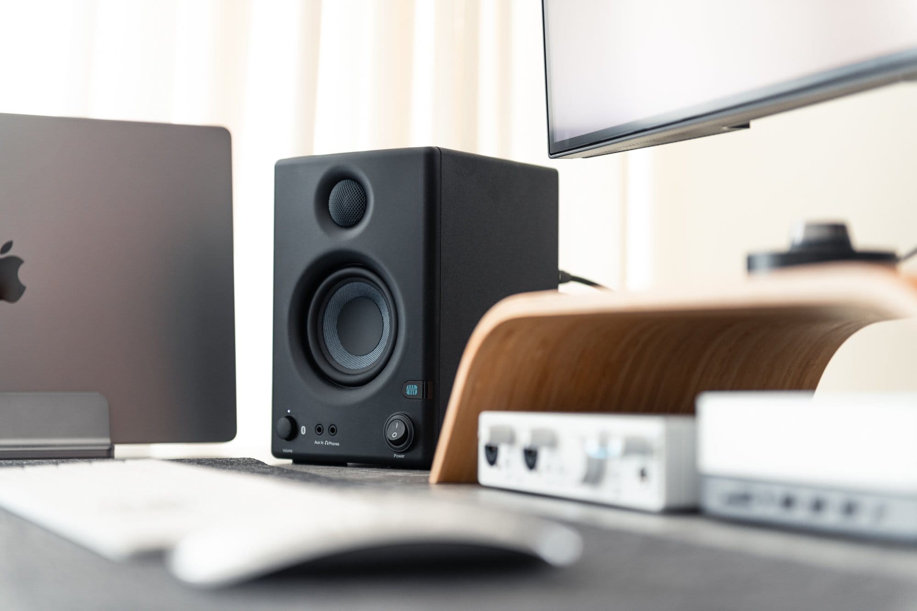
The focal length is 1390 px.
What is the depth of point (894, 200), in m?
1.167
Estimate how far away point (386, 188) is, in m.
0.975
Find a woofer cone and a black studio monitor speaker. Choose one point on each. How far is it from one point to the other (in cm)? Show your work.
Woofer cone: pixel (351, 326), depth ≈ 99.3 cm
Black studio monitor speaker: pixel (392, 291), depth ≈ 96.7 cm
Gap in the image plane ≈ 3.9 cm
Depth gap = 99.3 − 96.7 = 2.6 cm
Straight-line distance = √(gap in the image plane² + depth gap²) = √(3.9² + 2.6²) = 4.7 cm
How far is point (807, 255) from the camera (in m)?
0.694
